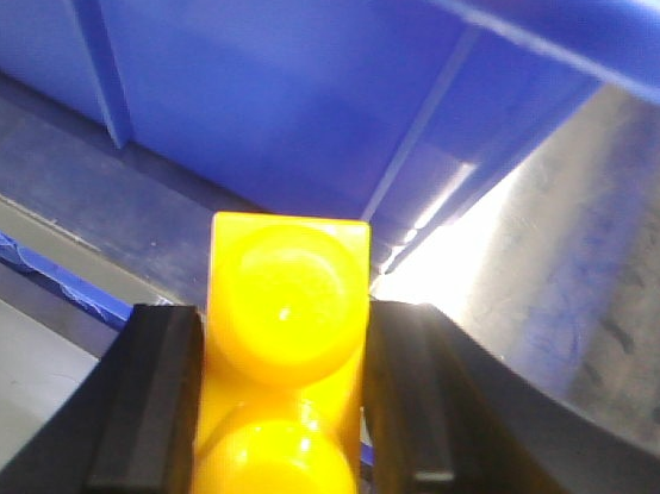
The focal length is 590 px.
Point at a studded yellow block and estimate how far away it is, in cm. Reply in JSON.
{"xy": [286, 324], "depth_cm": 9.5}
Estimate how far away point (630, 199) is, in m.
0.277
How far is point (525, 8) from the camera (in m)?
0.095
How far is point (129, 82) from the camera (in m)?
0.203
